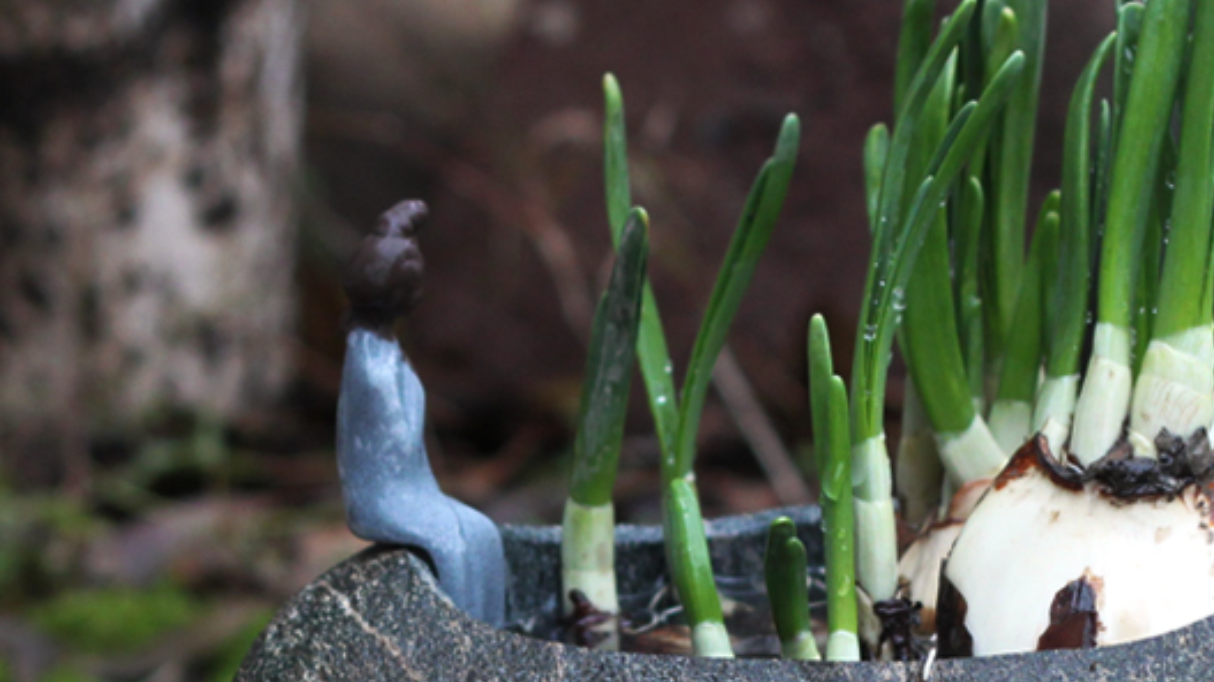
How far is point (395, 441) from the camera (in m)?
1.085
